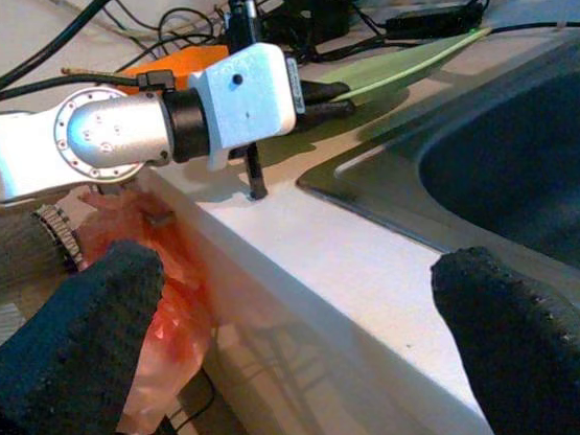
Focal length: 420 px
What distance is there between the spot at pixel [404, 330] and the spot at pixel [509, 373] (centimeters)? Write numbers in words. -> Twelve centimetres
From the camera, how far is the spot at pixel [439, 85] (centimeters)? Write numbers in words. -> Forty-six centimetres
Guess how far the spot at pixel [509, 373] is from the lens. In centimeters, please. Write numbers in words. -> Seven centimetres
